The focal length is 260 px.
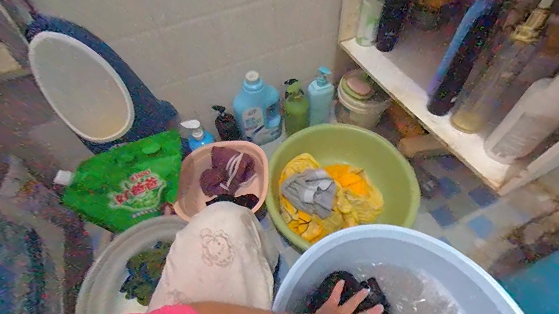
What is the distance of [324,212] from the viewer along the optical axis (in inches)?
27.45

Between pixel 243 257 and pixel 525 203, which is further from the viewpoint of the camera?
pixel 525 203

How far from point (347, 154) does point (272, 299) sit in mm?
506

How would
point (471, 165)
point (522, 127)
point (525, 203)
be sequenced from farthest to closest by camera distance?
point (525, 203), point (471, 165), point (522, 127)

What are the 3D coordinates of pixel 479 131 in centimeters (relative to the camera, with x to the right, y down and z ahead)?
(41.5, -5.4, 54.7)

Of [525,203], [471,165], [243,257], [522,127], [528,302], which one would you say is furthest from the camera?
[525,203]

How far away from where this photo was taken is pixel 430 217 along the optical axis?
0.800m

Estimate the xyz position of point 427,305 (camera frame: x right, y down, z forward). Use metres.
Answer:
(0.273, 0.274, 0.487)

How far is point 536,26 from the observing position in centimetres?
39.1

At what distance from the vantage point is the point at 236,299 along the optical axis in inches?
14.73

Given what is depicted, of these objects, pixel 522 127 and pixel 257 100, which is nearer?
pixel 522 127

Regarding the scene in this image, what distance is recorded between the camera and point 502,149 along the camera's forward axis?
1.590 ft

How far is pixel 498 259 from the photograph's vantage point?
0.736m

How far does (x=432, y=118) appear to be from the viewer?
58.5 cm

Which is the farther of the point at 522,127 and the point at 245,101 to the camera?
the point at 245,101

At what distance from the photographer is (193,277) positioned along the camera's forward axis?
36.2 centimetres

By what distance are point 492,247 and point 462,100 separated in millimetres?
487

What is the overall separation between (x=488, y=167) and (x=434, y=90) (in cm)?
19.3

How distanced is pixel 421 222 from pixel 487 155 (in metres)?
0.347

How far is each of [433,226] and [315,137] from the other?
442mm

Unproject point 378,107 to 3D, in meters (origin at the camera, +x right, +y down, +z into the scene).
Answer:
(0.331, -0.165, 0.881)

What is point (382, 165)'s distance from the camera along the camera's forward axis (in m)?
0.762

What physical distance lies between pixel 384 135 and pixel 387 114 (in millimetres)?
70
